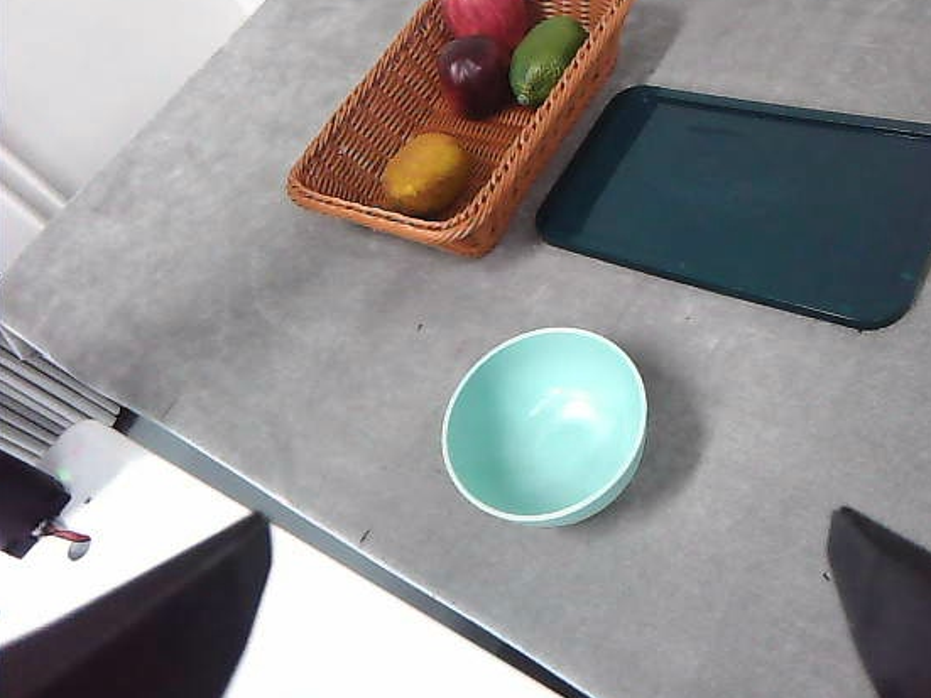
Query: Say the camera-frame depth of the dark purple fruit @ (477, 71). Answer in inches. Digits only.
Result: 23.8
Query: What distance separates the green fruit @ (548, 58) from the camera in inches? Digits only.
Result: 23.1
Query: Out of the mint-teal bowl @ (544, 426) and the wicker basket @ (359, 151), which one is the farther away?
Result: wicker basket
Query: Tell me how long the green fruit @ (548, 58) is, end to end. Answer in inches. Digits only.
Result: 3.0
